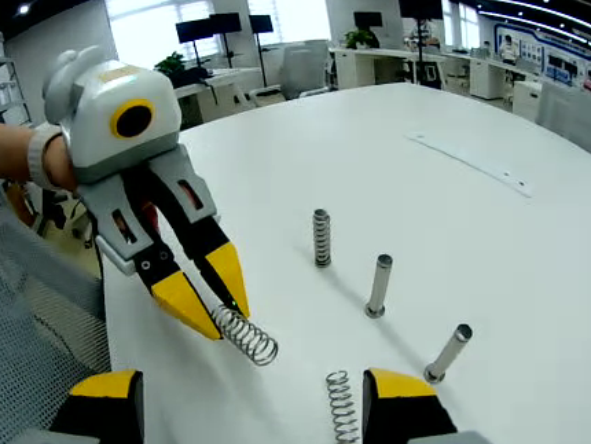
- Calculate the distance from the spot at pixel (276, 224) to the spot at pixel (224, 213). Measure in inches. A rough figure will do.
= 3
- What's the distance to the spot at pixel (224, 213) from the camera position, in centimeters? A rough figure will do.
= 38
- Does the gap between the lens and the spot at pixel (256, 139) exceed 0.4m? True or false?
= true
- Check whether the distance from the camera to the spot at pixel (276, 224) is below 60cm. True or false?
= true
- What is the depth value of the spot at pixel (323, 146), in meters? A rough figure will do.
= 0.54
